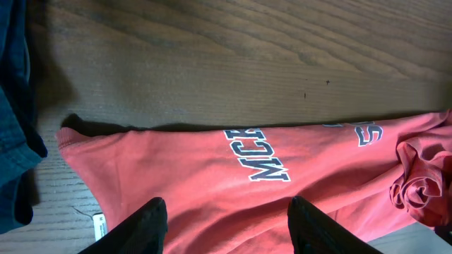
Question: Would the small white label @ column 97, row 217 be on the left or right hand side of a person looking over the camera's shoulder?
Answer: left

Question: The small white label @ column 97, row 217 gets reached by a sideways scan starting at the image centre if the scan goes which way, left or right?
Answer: left

